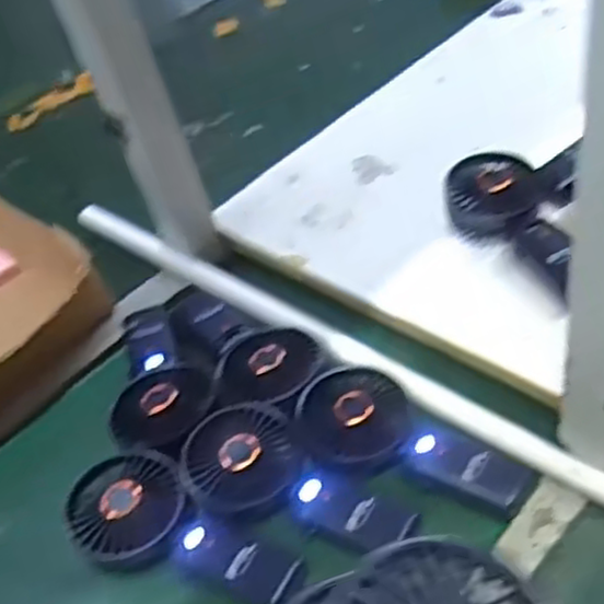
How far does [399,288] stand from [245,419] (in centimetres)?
18.0

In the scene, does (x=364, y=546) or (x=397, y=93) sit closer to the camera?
(x=364, y=546)

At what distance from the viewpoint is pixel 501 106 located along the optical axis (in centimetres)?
81.4

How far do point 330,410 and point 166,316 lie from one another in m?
0.206

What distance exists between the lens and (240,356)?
650 millimetres

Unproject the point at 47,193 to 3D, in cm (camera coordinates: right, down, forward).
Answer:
(-26.8, -11.1, 93.0)

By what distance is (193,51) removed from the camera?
3.604 feet

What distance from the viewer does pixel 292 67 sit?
3.497ft

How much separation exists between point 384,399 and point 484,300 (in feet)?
0.413

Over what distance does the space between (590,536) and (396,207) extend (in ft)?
1.207

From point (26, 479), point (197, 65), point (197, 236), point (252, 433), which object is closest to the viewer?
point (252, 433)

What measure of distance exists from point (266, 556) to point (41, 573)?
0.235 m

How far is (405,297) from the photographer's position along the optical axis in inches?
26.29

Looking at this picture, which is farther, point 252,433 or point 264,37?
point 264,37

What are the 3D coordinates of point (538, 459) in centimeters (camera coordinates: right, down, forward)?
(16.8, 11.0, 52.8)

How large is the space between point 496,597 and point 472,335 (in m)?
0.374

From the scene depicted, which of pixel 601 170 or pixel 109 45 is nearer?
pixel 601 170

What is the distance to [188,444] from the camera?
1.939ft

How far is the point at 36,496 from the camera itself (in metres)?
0.667

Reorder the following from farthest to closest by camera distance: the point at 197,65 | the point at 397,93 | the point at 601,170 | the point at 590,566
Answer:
the point at 197,65 > the point at 397,93 > the point at 590,566 > the point at 601,170

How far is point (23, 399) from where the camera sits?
0.733m

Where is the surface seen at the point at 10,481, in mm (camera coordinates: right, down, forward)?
(-234, 149, 664)

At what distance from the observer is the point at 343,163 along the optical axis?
2.686 feet
